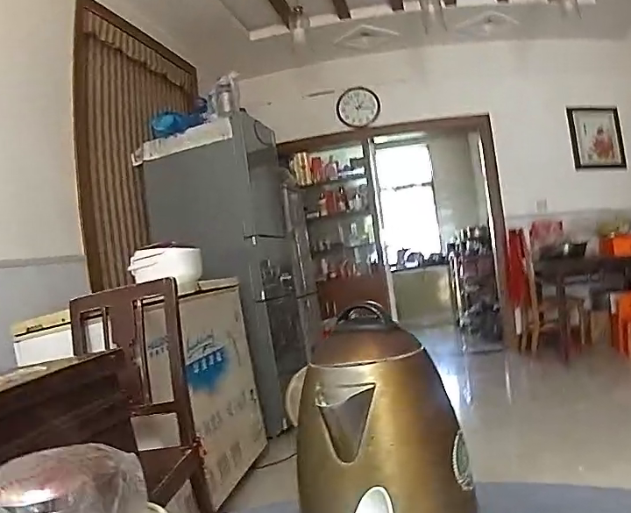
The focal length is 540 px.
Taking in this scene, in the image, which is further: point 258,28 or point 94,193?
point 258,28

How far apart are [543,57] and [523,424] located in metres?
3.245

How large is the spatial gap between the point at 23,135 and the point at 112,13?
3.860ft

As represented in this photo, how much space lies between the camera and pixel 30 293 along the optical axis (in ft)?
6.579

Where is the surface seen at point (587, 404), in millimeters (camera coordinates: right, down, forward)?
(1420, 732, 2486)

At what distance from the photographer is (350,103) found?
14.786 ft

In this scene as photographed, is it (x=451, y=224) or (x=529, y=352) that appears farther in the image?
(x=451, y=224)

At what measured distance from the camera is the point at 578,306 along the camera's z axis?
12.244ft

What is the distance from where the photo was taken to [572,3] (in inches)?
106.80

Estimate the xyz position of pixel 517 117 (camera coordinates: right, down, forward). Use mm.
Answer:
(1612, -1230, 4200)

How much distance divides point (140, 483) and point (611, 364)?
3.550 metres

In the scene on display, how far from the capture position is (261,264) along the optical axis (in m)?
2.915

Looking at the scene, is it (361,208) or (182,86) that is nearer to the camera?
(182,86)

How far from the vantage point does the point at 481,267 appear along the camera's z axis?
174.68 inches

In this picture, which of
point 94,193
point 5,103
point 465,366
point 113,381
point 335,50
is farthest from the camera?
point 335,50

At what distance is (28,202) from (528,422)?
254.0cm

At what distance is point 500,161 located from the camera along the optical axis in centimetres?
423.7

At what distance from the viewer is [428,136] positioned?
449.3cm

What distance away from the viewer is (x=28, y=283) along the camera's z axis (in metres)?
2.004

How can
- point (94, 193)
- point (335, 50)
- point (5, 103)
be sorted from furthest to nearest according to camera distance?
point (335, 50) > point (94, 193) > point (5, 103)

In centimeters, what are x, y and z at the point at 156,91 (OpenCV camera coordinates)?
(-104.8, -111.5, 334.1)

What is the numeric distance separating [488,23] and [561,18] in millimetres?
595

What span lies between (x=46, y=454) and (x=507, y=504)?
456mm
